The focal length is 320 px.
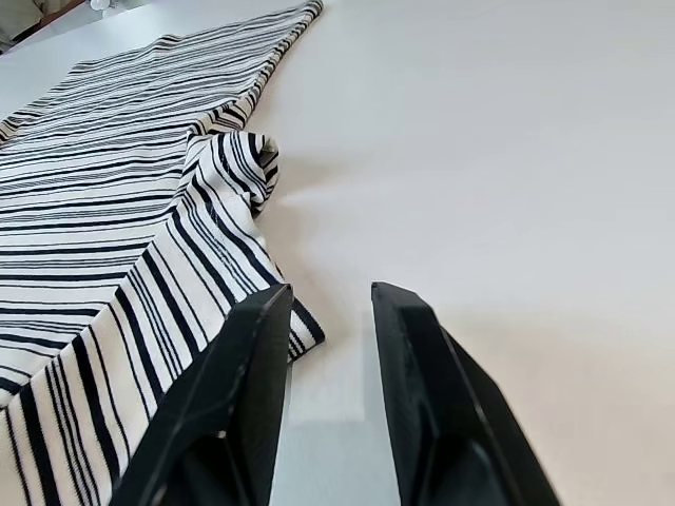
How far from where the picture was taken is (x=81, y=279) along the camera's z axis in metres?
0.159

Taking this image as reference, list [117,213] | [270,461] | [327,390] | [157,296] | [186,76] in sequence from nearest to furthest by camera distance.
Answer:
[270,461], [327,390], [157,296], [117,213], [186,76]

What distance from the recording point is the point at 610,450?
7.8cm

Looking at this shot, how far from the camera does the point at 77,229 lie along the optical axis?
189 millimetres

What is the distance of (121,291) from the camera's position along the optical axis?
0.145m

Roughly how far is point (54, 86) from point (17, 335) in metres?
0.406

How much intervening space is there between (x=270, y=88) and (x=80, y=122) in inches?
7.73

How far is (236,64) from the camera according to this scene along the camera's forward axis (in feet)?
0.901

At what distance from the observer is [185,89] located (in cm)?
27.4

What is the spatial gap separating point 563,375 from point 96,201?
25.2 cm

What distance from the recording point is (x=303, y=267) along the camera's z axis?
13.4 centimetres

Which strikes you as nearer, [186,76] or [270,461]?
[270,461]

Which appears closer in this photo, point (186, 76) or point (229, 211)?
point (229, 211)

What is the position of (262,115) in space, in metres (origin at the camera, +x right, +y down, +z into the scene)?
(-0.050, -0.106, 0.218)

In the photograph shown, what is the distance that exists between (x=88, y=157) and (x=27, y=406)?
19.9cm

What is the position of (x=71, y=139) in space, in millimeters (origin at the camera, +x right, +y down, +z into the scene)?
(-230, -114, 277)

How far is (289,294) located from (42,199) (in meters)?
0.234

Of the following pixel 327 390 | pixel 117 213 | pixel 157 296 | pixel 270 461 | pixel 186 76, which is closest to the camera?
pixel 270 461

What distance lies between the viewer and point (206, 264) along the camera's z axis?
137 mm

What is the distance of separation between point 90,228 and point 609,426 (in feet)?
0.803

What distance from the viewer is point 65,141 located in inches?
10.96

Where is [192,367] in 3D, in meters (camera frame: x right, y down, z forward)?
(-0.028, 0.019, 0.063)
